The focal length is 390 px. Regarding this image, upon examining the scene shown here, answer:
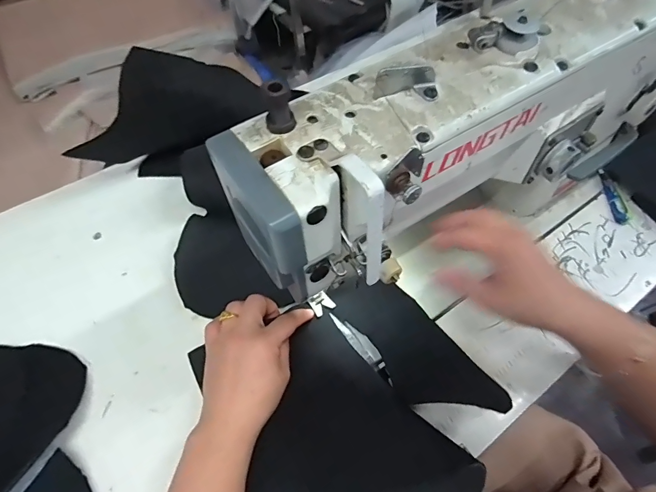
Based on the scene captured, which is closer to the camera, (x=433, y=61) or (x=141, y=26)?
(x=433, y=61)

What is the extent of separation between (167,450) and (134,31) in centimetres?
157.7

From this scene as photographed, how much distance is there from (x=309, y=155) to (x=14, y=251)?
425 millimetres

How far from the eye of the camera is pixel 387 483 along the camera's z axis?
32.9cm

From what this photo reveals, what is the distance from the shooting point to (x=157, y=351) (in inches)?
15.96

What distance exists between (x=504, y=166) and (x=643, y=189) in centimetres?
24.9

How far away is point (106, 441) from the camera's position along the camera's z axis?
362mm

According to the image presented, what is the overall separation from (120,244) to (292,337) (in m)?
0.238

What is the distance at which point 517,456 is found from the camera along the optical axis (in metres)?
0.457

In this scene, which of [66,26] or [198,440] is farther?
[66,26]

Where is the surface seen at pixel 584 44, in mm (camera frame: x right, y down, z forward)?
(190, -149, 277)

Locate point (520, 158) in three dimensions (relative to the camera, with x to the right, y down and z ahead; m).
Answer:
(0.173, -0.078, 0.340)

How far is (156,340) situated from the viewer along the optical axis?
0.412 meters

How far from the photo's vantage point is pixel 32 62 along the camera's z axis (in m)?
1.346

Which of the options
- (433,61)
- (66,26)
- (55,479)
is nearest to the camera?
(433,61)

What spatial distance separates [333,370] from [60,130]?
1269mm

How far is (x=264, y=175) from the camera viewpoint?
221mm

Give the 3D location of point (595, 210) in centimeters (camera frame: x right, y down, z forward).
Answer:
(33.7, -4.4, 46.9)

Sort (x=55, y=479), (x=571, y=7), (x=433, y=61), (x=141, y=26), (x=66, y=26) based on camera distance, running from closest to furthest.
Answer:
(x=433, y=61), (x=571, y=7), (x=55, y=479), (x=66, y=26), (x=141, y=26)

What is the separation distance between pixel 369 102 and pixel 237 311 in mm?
226

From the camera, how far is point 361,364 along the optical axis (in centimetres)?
37.5

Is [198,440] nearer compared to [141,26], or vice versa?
[198,440]

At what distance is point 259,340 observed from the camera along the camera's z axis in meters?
0.346
